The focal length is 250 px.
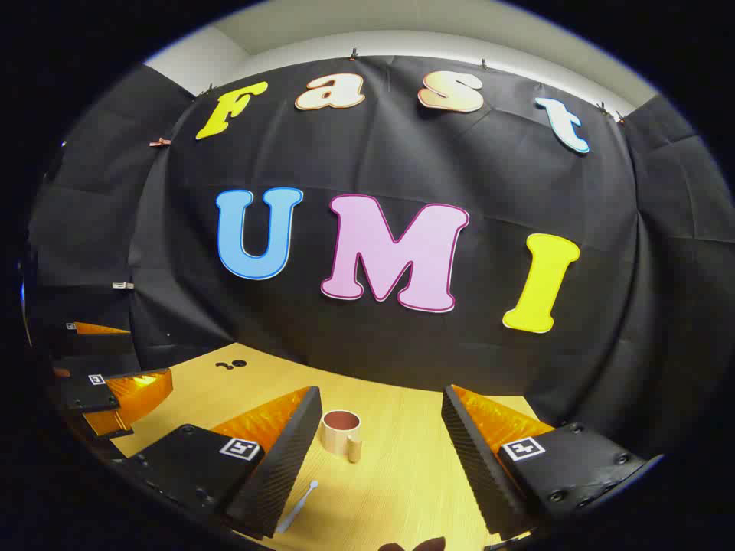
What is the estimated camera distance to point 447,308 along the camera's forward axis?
1.996 feet

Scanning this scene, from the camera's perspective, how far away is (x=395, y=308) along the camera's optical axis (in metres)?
0.643

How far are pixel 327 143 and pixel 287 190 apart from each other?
0.201 metres

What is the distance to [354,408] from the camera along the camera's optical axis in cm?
57.6

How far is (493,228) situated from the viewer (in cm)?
56.6

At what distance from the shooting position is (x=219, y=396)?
0.511 m

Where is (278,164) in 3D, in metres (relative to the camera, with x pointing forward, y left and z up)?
(0.666, 0.284, 0.397)

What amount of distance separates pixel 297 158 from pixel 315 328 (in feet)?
1.967

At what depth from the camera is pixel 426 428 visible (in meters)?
0.488

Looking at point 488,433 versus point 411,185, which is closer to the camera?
point 488,433

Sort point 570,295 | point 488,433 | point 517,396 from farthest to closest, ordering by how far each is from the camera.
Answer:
point 517,396 > point 570,295 > point 488,433

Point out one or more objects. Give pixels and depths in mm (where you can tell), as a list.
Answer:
- tan cup (341, 433): 361 mm
- white toothbrush (297, 507)

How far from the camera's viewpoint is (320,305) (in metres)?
0.700

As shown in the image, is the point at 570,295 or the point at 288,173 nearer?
the point at 570,295

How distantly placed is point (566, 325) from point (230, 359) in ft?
3.654

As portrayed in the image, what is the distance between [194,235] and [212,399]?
0.672m

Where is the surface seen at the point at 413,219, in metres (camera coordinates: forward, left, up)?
(0.610, -0.116, 0.165)

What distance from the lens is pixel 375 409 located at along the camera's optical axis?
57.4 centimetres
